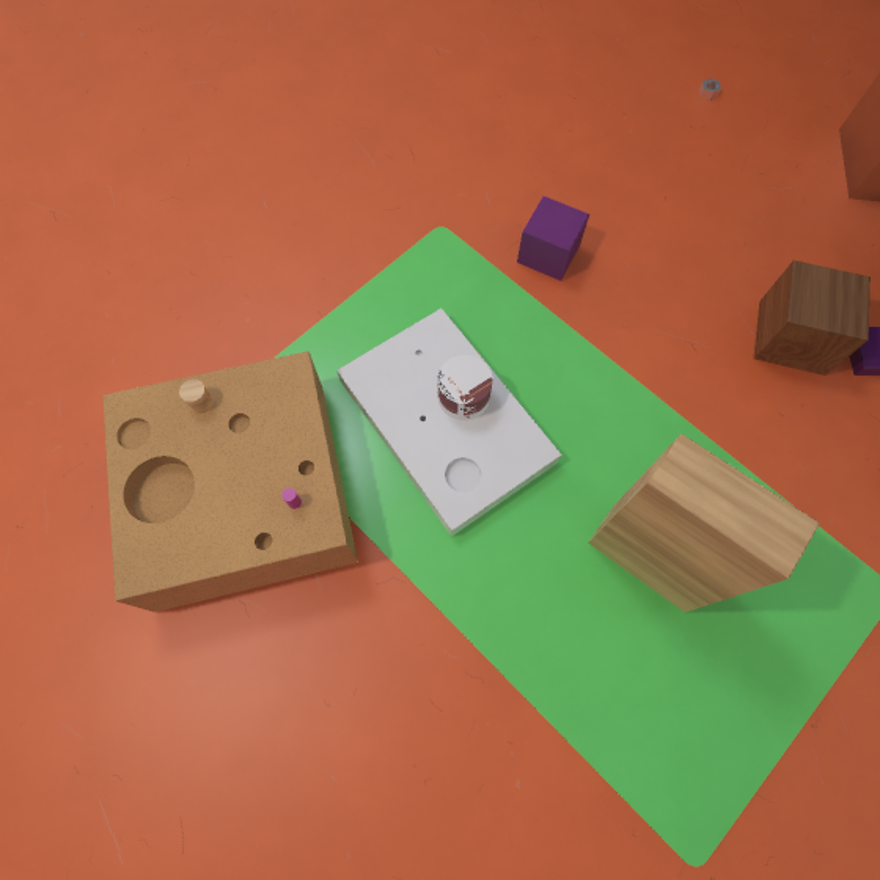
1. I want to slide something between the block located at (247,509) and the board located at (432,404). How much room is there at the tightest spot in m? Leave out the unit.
0.014
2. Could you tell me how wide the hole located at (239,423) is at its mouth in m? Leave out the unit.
0.014
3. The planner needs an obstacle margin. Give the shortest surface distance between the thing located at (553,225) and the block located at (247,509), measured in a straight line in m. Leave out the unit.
0.190
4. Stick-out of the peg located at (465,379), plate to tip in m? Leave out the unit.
0.027
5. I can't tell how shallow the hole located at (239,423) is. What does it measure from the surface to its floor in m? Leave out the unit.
0.006
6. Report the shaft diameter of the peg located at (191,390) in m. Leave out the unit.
0.016
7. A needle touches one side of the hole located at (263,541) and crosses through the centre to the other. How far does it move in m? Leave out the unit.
0.011
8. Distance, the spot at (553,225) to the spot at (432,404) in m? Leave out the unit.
0.171
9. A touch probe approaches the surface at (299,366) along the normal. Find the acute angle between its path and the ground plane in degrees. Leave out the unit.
90
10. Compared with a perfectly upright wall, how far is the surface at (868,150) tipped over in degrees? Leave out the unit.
0
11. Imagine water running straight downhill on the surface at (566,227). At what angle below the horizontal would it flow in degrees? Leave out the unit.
0
